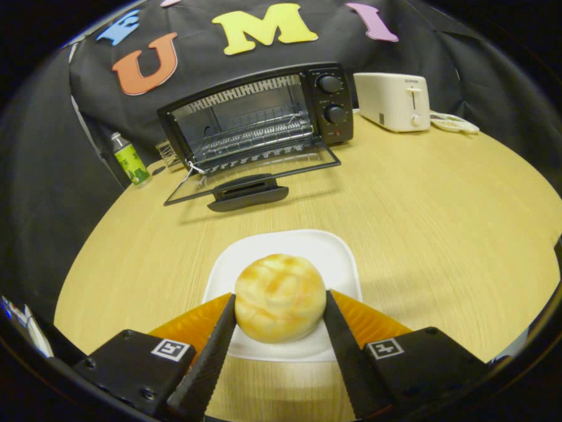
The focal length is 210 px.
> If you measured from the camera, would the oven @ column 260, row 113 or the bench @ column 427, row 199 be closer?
bench
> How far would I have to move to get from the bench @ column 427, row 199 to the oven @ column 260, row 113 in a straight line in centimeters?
45.9
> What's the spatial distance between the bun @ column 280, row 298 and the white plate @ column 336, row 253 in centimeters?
8.5
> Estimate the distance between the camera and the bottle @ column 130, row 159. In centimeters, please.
44.4
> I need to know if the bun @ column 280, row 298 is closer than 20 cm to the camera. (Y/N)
Y
